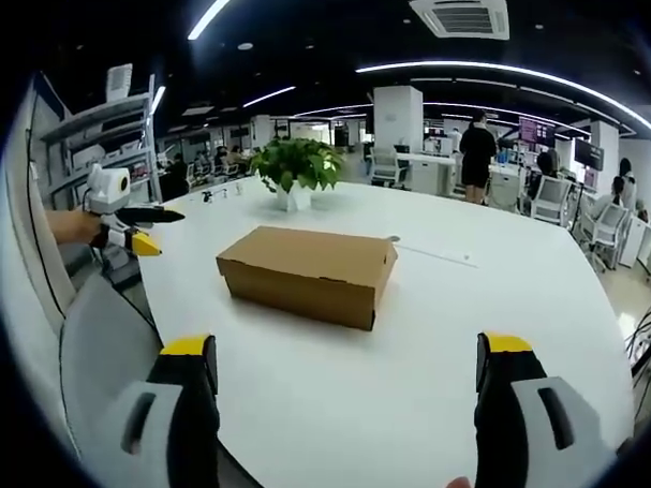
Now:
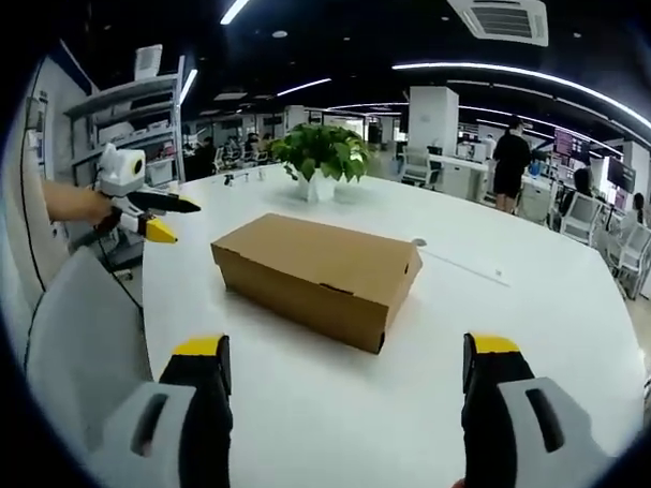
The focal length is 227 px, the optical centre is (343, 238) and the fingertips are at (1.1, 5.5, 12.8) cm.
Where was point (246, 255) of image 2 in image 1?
[250, 263]
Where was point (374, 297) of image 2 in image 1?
[362, 282]
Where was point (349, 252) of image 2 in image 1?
[336, 252]
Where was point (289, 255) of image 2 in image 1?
[288, 260]
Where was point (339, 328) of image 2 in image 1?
[336, 313]
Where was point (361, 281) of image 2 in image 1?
[350, 272]
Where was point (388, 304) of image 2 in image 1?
[374, 286]
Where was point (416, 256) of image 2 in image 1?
[392, 250]
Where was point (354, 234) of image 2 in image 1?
[336, 236]
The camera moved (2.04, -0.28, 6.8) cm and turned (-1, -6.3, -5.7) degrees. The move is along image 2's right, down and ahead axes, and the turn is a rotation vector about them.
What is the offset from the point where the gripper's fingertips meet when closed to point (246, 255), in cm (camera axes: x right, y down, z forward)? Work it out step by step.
In image 1: (250, 263)
Lens distortion: small
With the camera's turn undone = (250, 263) rotated by (1, 6.3, 5.7) degrees = (276, 250)
Disparity in x = 276 − 246 = 30 px
Pixels from centre = 276 − 343 = -67 px
Depth = (focal length × move right − pixels from centre × move ahead) / disparity = (227 × 2.04 − (-67) × 6.8) / 30 = (463.08 − (-455.6)) / 30 = 918.68 / 30 = 30.6 cm
Right of the camera ≈ -14.2 cm
Down from the camera ≈ 2.5 cm
From the fingertips = (right, down, depth) − fingertips = (-14.2, 2.5, 30.6) − (1.1, 5.5, 12.8) = (-15.3, -3.0, 17.8) cm
Would the fingertips close on that exact spot? no
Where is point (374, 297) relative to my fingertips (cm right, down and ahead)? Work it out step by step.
In image 1: (362, 282)
Lens distortion: small
With the camera's turn undone = (362, 282) rotated by (1, 6.3, 5.7) degrees = (383, 281)
Disparity in y = 281 − 297 = -16 px
Pixels from centre = 281 − 238 = 43 px
Depth = (focal length × move down − pixels from centre × move ahead) / disparity = (227 × (-0.28) − 43 × 6.8) / (-16) = (-63.56 − 292.4) / (-16) = -355.96 / (-16) = 22.2 cm
Right of the camera = (x − centre x) × depth / focal length = (374 − 343) × 22.2 / 227 = 3.0 cm
Down from the camera = (y − centre y) × depth / focal length = (297 − 238) × 22.2 / 227 = 5.8 cm
From the fingertips = (right, down, depth) − fingertips = (3.0, 5.8, 22.2) − (1.1, 5.5, 12.8) = (1.9, 0.3, 9.4) cm
Would the fingertips close on that exact spot? no
